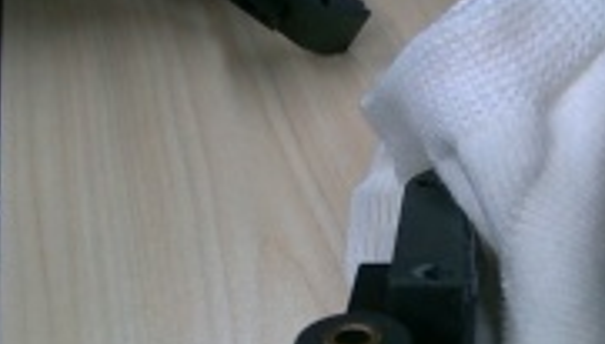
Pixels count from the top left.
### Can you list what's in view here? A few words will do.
White knitted fabric, black gripper parts, pale wood-grain surface

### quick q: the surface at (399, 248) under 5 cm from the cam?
no

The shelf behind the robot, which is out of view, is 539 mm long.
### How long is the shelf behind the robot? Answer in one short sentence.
The shelf behind the robot is 539 mm long.

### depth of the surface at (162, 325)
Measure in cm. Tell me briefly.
Looks like 18.0 cm.

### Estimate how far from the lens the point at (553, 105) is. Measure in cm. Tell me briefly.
8.7 cm from the camera.

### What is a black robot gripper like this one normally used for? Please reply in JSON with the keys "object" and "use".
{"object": "robot gripper", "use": "grasping and holding objects"}

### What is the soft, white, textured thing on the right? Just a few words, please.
A piece of white knitted fabric

